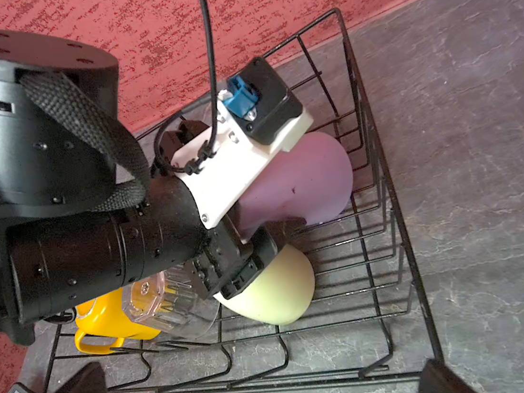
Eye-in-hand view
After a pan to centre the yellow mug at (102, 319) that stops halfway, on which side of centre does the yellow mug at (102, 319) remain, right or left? left
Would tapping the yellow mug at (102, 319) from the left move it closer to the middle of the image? yes
